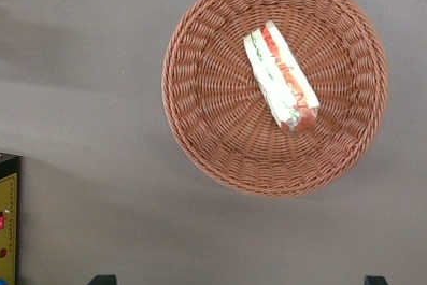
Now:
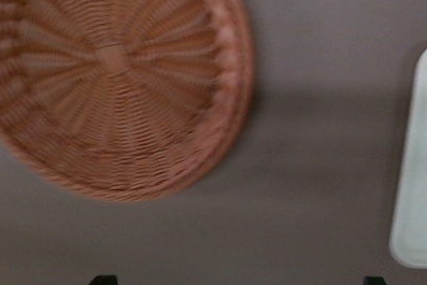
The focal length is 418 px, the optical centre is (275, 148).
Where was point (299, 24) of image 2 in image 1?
[411, 77]
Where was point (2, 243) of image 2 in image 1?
[139, 226]
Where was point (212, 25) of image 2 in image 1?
[353, 71]
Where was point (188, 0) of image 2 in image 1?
[337, 51]
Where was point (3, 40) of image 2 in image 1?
[192, 64]
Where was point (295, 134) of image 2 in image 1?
[395, 158]
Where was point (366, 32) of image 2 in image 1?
out of view
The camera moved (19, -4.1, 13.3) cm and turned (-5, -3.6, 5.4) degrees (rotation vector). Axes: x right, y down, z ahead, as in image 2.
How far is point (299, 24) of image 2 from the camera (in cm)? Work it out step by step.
In image 1: (411, 77)
Lens distortion: small
With the camera's turn undone = (411, 77) rotated by (5, 3.6, -5.4) degrees = (434, 22)
Shift in x = 434 - 299 = 135 px
Pixels from centre = 434 - 275 = 159 px
Depth = (focal length × move right - pixels from centre × move ahead) / shift = (418 × 19 - 159 × 13.3) / 135 = (7942 - 2114.7) / 135 = 5827.3 / 135 = 43.2 cm
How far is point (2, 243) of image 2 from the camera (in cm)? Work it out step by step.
In image 1: (139, 226)
Lens distortion: small
With the camera's turn undone = (139, 226) rotated by (5, 3.6, -5.4) degrees = (175, 199)
Shift in x = 175 - 2 = 173 px
Pixels from centre = 175 - 275 = -100 px
Depth = (focal length × move right - pixels from centre × move ahead) / shift = (418 × 19 - (-100) × 13.3) / 173 = (7942 - (-1330)) / 173 = 9272 / 173 = 53.6 cm
